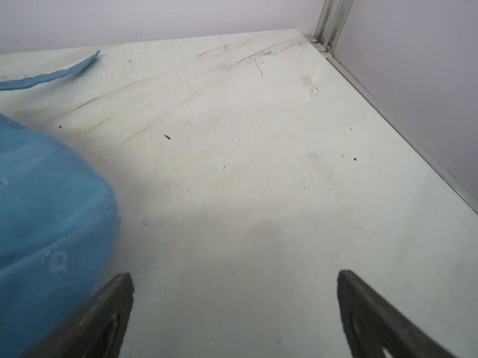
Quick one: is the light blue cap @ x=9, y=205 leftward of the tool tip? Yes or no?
yes

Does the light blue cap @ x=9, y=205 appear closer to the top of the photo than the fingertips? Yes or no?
yes

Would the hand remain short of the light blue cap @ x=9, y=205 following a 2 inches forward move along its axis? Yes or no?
no

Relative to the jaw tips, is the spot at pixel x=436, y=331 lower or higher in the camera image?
lower

